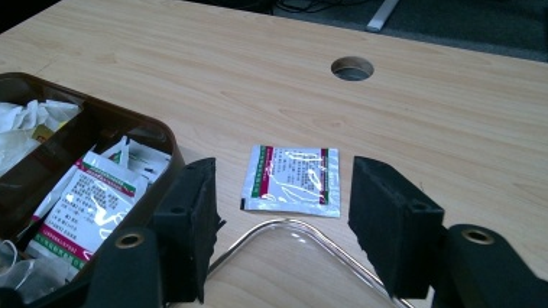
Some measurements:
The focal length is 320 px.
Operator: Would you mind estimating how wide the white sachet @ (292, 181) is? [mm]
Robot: approximately 84 millimeters
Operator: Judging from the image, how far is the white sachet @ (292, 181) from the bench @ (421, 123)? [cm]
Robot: approximately 14.7 centimeters
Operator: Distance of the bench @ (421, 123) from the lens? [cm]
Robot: approximately 31.2 centimeters
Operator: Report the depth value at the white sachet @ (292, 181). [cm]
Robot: approximately 27.7 centimeters
